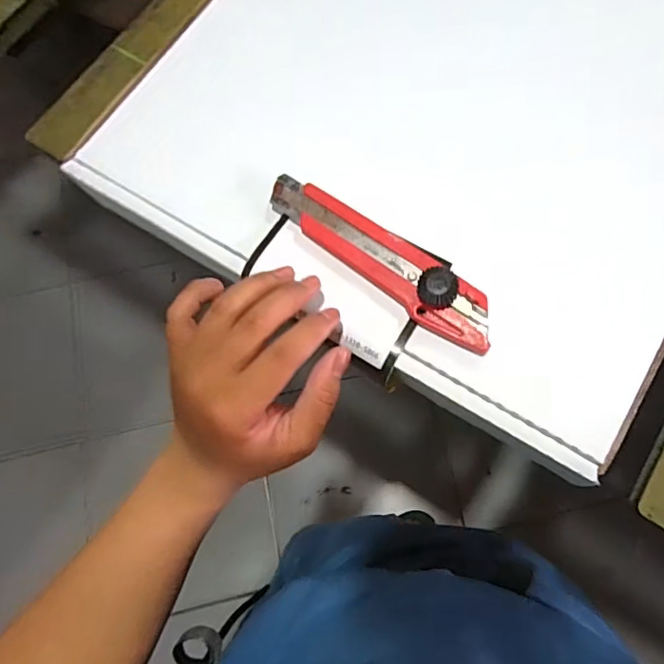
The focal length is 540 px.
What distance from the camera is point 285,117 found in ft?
1.466

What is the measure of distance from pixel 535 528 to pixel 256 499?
2.040 feet

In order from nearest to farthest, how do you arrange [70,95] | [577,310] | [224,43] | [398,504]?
[224,43] → [70,95] → [577,310] → [398,504]

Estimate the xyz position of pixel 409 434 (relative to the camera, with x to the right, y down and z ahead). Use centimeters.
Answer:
(18.0, 23.1, 121.8)

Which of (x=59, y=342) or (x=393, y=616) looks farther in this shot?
(x=59, y=342)

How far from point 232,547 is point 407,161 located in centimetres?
99.0

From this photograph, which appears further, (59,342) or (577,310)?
(59,342)

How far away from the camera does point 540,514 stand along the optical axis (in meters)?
1.173

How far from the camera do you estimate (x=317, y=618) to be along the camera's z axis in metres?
0.320

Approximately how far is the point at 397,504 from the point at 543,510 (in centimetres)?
32.7

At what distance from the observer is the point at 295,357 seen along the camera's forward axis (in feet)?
0.857

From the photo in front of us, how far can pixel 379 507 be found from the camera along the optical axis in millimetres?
1249

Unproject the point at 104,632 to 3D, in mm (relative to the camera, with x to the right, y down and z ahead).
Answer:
(-108, 144, 274)

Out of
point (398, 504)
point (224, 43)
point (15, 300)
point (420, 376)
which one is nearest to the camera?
point (420, 376)

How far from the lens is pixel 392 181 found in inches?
19.21

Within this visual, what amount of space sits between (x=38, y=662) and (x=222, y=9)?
1.321ft

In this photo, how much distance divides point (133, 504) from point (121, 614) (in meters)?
0.050

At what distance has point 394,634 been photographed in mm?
265

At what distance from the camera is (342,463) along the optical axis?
130.1 centimetres

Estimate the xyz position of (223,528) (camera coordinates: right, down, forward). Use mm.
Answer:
(-228, 424, 1208)

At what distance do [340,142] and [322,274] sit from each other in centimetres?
20.9

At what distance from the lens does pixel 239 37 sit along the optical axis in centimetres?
40.2

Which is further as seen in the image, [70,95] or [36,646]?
[70,95]
